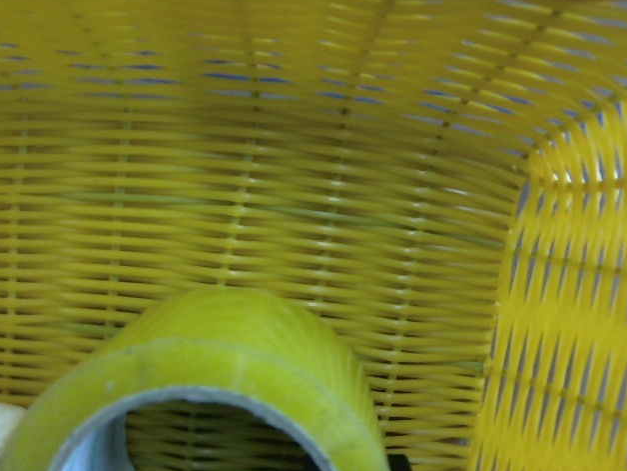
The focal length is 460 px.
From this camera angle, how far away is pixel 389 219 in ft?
0.52

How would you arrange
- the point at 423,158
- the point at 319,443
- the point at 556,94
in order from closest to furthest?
the point at 319,443
the point at 556,94
the point at 423,158

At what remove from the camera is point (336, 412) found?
112 mm

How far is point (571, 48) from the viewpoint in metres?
0.12

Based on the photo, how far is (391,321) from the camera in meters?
0.16

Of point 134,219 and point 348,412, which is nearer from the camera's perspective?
point 348,412

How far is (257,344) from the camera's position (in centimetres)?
11.6

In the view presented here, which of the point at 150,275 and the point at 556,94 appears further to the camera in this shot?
the point at 150,275

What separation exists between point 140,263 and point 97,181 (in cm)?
3.1

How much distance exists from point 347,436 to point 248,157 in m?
0.09

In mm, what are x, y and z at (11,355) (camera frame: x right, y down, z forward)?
(-105, 42, 161)

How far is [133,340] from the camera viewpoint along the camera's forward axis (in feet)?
0.38

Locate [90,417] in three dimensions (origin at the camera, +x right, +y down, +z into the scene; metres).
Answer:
(-0.052, 0.043, 0.109)

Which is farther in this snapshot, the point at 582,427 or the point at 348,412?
the point at 582,427

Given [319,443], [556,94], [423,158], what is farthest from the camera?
[423,158]

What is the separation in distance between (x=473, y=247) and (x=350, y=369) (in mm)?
61

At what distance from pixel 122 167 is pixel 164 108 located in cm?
2.4

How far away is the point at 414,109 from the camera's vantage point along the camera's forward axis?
14.9 cm

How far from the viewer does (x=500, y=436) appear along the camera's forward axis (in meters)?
0.16

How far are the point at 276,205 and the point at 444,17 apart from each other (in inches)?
3.03

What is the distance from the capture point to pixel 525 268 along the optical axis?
15.6 centimetres

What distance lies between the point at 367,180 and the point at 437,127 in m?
0.03

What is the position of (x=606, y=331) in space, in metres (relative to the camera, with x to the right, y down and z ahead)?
(0.085, 0.028, 0.132)
